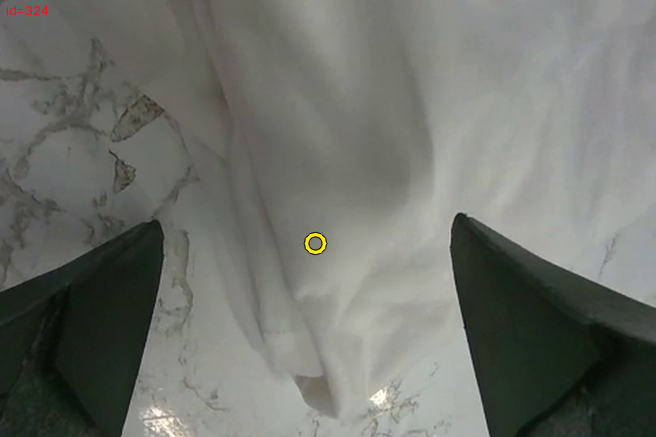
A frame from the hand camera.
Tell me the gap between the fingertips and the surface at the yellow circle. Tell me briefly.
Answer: 0.7 cm, roughly.
